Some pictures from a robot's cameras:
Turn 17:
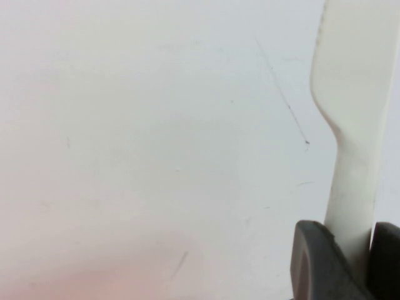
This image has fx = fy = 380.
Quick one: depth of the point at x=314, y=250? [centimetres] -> 9.2 centimetres
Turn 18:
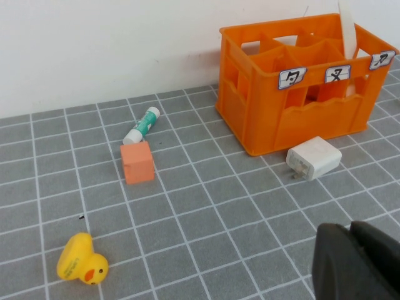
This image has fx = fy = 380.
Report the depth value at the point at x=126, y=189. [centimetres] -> 48.0 centimetres
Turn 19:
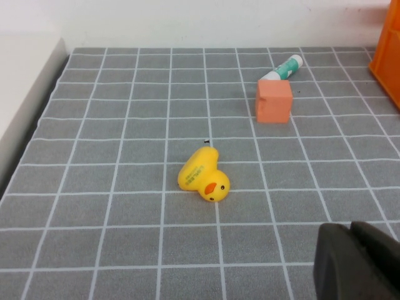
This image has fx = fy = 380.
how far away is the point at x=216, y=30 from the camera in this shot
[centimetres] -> 57.7 centimetres
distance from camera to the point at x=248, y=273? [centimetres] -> 29.5 centimetres
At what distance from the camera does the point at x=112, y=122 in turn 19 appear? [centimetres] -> 44.1 centimetres
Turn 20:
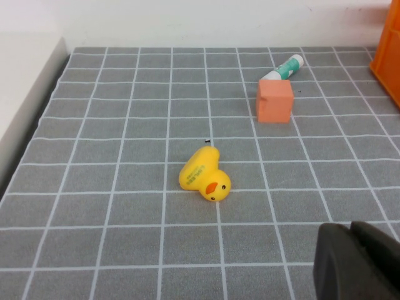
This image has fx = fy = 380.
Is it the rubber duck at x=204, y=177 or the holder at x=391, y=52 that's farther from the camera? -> the holder
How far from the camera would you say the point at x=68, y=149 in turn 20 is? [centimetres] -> 40.2 centimetres
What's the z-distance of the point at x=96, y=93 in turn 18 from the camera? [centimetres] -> 61.1 centimetres
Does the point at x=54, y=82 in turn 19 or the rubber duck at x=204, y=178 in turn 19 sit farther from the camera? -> the point at x=54, y=82 in turn 19
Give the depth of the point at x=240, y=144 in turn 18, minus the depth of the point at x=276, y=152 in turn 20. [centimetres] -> 15.2 centimetres
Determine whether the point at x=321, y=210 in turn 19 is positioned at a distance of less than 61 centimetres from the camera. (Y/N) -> Y
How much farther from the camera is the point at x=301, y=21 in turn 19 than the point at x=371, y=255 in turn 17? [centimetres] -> 46.1 centimetres
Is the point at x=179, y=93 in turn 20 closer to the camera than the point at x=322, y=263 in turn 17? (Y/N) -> N
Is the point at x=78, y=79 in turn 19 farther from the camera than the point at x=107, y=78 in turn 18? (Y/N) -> N
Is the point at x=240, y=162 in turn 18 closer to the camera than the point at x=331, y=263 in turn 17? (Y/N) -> N
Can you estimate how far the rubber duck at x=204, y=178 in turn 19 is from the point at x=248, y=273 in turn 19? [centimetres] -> 8.8 centimetres
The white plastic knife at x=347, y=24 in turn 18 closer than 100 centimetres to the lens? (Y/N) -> Y
